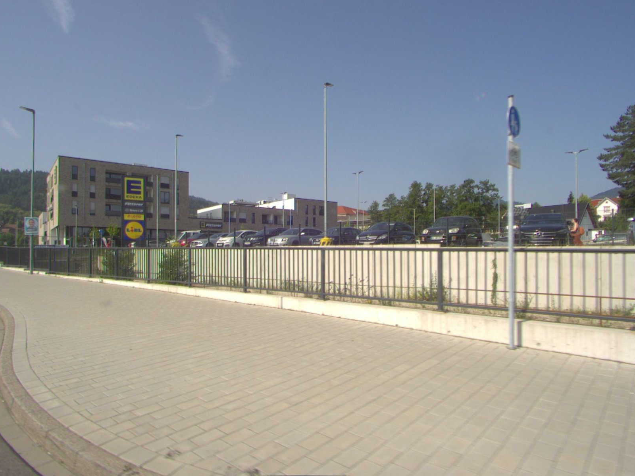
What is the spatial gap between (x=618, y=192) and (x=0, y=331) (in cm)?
8039

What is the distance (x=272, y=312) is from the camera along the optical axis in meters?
7.89

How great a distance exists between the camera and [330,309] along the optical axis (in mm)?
7531

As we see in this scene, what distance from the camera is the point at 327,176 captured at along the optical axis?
19.6 meters

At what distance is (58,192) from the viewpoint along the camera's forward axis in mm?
70834

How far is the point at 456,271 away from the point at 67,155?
7614 centimetres

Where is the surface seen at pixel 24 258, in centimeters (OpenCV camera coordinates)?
(-1657, 113, 2133)

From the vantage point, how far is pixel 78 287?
40.9ft

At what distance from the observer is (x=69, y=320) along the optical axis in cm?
702

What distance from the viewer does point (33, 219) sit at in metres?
19.1

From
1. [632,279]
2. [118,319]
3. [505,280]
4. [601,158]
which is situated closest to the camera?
[118,319]

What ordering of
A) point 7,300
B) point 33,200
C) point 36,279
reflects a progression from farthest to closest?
point 33,200, point 36,279, point 7,300

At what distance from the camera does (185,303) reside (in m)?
9.13

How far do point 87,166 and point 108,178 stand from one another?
4124 mm

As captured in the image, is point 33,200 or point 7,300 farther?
point 33,200

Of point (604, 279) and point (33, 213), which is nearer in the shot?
point (604, 279)

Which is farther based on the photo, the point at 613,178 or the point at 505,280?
the point at 613,178

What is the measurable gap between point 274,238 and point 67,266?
10.0 metres

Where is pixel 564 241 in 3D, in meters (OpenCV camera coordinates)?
(8.05, 0.13, 13.10)

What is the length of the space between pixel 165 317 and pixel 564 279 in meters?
12.2

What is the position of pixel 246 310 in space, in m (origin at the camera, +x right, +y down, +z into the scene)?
(-1.49, 1.47, 8.09)

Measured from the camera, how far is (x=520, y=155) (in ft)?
18.0

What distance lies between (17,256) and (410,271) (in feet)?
73.2
